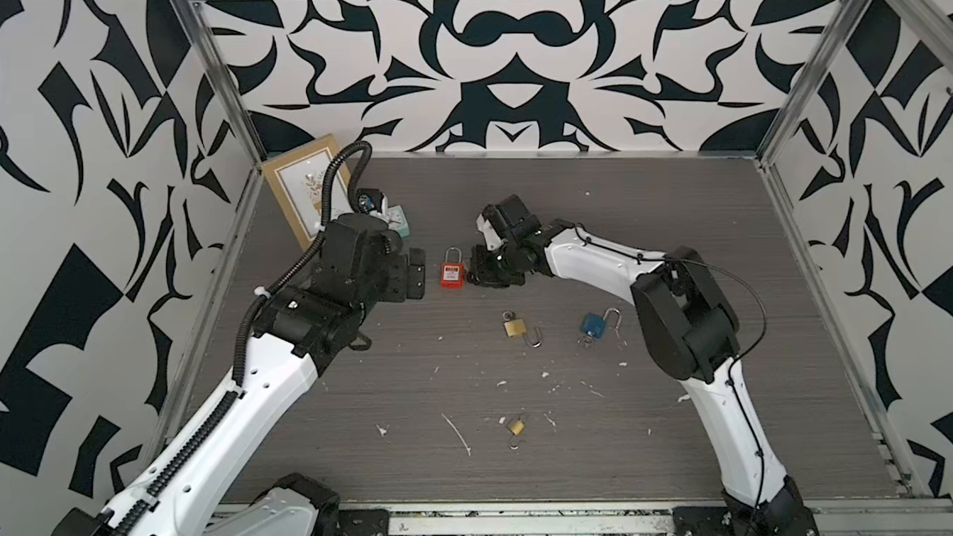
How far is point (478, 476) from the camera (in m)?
0.814
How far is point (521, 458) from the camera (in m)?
0.831
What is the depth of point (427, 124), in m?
1.233
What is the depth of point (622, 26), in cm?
104.2
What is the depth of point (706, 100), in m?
1.183
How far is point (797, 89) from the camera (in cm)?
113.3
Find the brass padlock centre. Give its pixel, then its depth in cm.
(514, 329), 96.2 cm
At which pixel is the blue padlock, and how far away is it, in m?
(594, 324), 0.964 m
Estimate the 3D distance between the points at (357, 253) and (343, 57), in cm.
64.8
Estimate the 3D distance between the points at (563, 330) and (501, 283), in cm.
14.5
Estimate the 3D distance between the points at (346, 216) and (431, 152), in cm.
69.0
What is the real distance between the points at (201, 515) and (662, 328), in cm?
46.4
